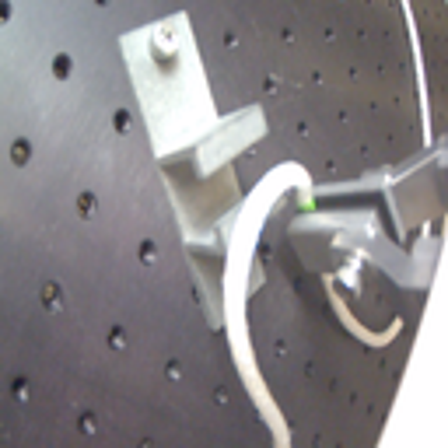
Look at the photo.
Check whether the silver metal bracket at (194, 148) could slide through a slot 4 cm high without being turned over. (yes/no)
yes
